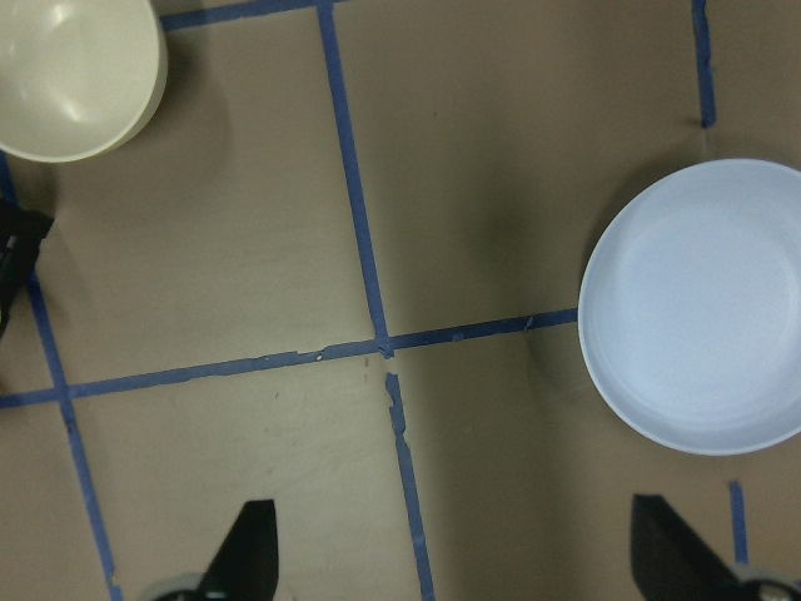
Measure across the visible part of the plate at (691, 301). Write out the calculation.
Actual size ≈ 19.1 cm
Edge pixels: (689, 168), (689, 451)
Size in pixels = 451 - 168 = 283 px
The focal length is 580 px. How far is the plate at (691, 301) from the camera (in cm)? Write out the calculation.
Distance = focal length × actual size / size in pixels = 580 × 19.1 / 283 = 39.1 cm
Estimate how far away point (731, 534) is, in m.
0.437
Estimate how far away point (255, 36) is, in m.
0.388
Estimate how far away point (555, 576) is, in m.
0.444
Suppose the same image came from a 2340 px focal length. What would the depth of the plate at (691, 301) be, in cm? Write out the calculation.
Distance = focal length × actual size / size in pixels = 2340 × 19.1 / 283 = 157.9 cm
